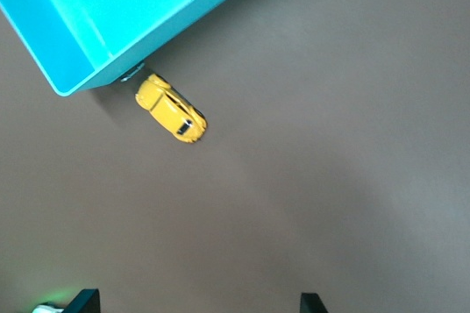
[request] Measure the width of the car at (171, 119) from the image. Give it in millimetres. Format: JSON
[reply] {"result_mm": 45}
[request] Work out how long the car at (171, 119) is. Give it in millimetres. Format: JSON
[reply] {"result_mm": 109}
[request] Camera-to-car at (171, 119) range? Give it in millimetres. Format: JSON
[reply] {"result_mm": 452}
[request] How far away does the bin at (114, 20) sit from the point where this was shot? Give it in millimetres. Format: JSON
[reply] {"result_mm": 464}
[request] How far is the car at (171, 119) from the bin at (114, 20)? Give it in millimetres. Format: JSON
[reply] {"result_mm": 161}
